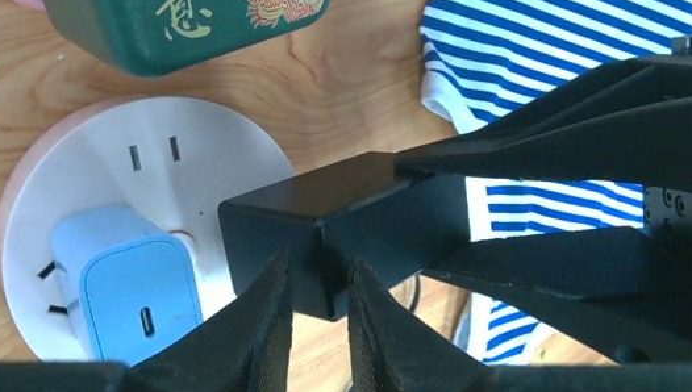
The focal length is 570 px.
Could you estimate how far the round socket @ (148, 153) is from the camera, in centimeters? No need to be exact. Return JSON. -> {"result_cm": 17}
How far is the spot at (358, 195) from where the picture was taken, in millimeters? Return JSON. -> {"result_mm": 160}
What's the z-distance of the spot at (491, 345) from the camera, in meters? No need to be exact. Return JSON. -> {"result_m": 0.31}
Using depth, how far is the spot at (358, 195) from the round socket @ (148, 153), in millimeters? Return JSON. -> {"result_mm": 66}
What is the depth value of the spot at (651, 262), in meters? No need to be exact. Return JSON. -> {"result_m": 0.17}
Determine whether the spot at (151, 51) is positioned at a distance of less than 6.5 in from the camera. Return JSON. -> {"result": true}
